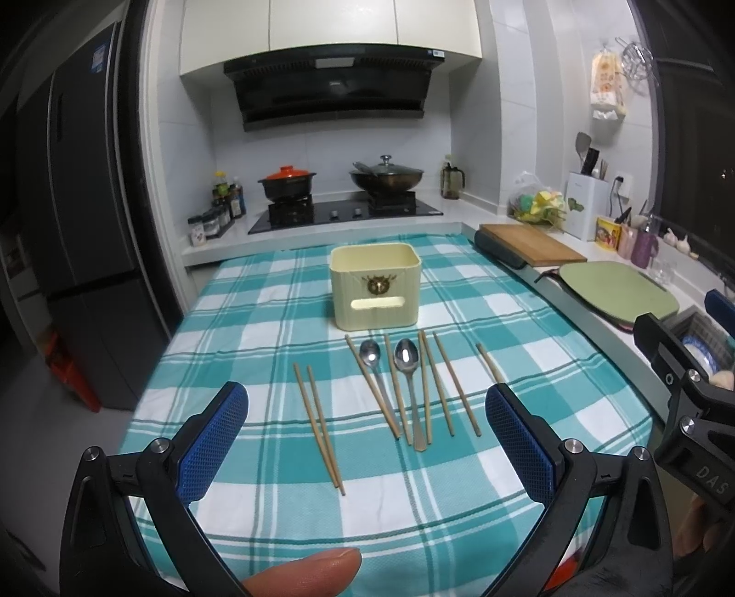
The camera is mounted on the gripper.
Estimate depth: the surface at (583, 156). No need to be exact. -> It's roughly 30 inches from the lens.
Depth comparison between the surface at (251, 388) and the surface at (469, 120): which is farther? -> The surface at (469, 120), it's more distant.
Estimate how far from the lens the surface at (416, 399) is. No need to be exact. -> Estimated at 15 inches.
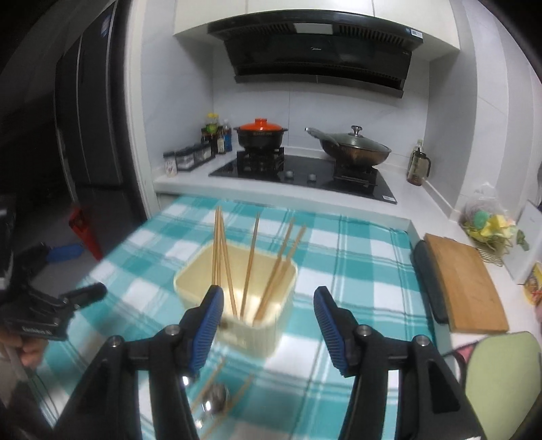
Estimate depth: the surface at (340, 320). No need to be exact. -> It's roughly 3 inches from the lens.
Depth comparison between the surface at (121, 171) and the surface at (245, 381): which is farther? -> The surface at (121, 171), it's more distant.
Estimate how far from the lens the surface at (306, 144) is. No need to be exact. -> Estimated at 43 inches.
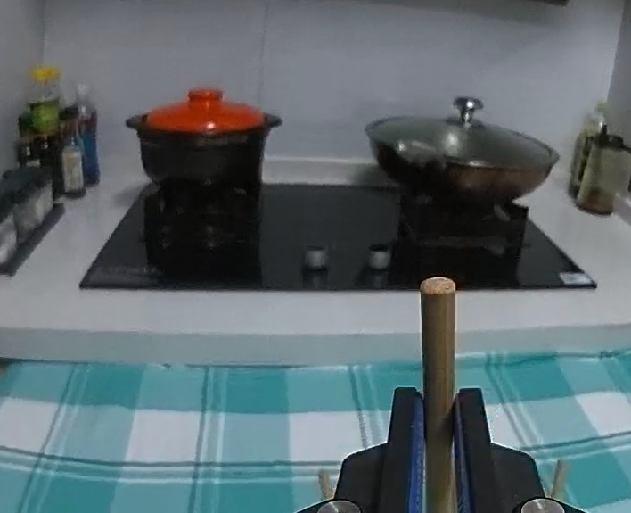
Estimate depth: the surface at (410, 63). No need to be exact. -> It's roughly 42 inches from the lens.
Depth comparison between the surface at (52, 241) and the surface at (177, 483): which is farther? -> The surface at (52, 241), it's more distant.
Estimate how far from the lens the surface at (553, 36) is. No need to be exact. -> Estimated at 41 inches.
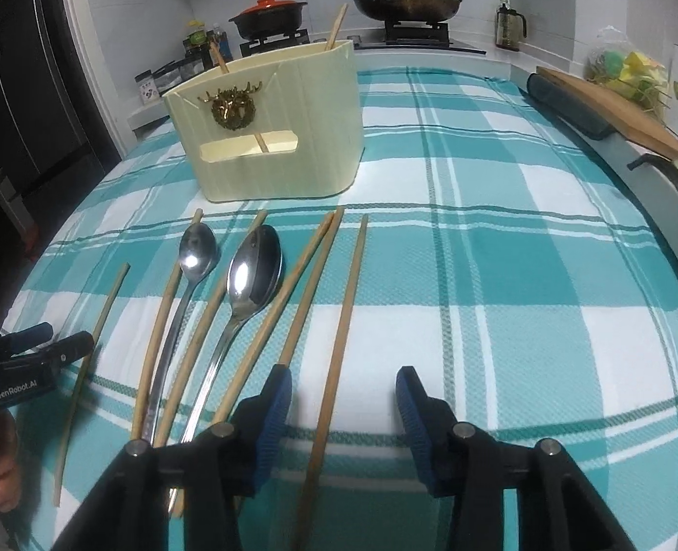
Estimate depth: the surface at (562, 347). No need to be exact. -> It's roughly 5 inches from the lens.
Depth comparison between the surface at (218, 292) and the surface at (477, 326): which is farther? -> The surface at (218, 292), it's more distant.
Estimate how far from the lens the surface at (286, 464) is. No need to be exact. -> Estimated at 5 inches.
